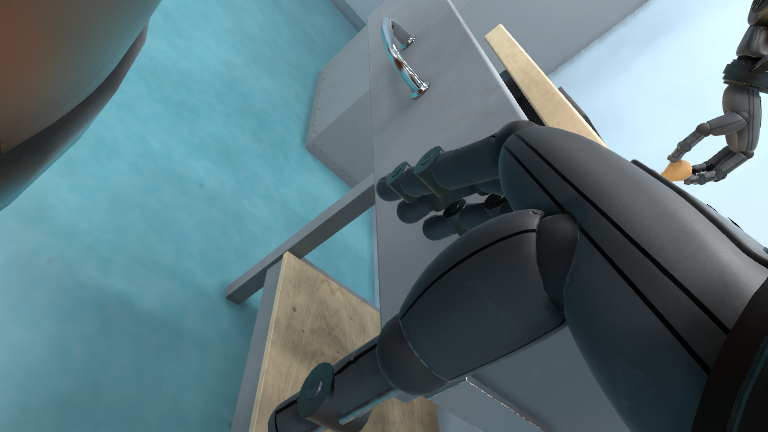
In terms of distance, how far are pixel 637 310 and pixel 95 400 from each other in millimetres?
954

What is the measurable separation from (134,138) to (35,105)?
4.271ft

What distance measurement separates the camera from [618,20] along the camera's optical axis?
1.64 meters

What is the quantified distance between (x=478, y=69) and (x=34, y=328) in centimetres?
86.8

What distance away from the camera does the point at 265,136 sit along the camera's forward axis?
68.03 inches

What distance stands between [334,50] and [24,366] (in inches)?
110.91

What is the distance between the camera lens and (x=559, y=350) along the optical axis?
199 millimetres

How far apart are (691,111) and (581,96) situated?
1.321 ft

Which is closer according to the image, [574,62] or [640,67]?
[640,67]

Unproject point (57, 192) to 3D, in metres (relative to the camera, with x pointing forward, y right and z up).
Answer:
(0.934, -0.701, 0.050)

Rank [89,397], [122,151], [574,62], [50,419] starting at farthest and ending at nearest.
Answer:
[574,62], [122,151], [89,397], [50,419]

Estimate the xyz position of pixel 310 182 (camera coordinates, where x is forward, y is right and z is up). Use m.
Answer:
(1.802, -0.305, 0.139)

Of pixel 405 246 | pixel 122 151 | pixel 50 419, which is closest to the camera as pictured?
pixel 405 246

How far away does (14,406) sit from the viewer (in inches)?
26.95

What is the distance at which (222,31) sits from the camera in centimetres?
194.3

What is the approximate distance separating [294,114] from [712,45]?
5.193 feet

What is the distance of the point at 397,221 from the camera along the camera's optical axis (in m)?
0.28

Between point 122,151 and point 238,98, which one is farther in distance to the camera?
point 238,98

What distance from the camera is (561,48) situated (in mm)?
1695

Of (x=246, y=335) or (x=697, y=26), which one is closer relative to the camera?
(x=246, y=335)

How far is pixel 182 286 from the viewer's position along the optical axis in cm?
104.5

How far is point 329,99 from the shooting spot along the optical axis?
2.08 m

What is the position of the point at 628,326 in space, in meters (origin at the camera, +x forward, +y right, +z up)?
(0.060, 0.034, -0.015)
